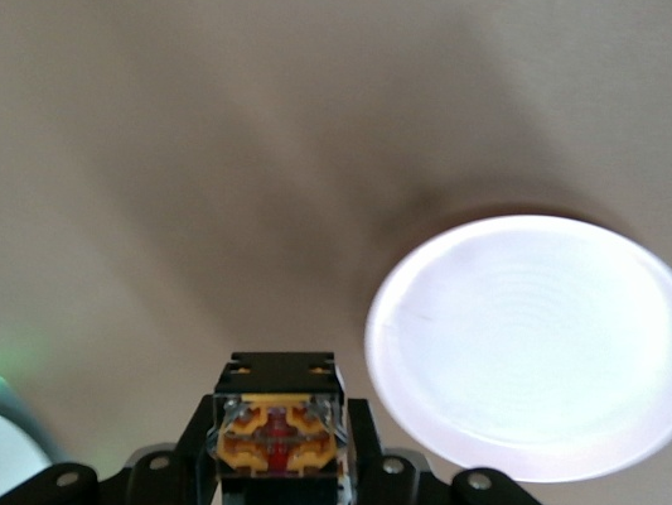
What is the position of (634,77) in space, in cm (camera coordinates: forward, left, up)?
(23.9, -14.6, 8.5)

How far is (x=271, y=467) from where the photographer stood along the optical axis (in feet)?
0.425

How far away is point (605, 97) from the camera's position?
246mm

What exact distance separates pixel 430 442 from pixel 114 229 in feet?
0.889

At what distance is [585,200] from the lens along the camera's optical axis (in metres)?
0.266

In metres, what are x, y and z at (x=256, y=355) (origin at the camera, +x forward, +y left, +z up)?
(0.154, 0.025, -0.032)

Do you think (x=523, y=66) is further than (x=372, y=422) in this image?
Yes

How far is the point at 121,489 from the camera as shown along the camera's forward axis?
11.3 centimetres

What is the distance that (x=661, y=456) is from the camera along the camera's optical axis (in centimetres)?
31.4

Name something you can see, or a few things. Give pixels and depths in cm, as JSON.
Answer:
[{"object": "orange switch", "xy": [278, 437], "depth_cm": 13.0}]

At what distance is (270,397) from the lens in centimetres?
12.9

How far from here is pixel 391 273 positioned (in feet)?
0.955

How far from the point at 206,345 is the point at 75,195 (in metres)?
0.148

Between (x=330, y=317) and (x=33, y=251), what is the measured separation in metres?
0.248

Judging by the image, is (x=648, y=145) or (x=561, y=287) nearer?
(x=648, y=145)

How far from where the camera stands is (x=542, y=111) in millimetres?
255

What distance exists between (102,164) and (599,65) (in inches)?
12.16

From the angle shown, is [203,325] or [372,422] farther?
[203,325]
